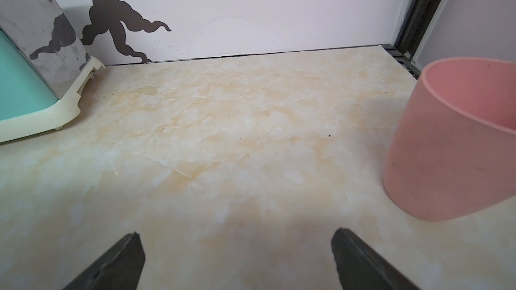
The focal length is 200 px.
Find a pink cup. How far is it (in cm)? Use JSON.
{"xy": [461, 159], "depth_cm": 12.2}
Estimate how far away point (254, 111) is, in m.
0.293
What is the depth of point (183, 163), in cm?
24.0
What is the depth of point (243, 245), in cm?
17.3
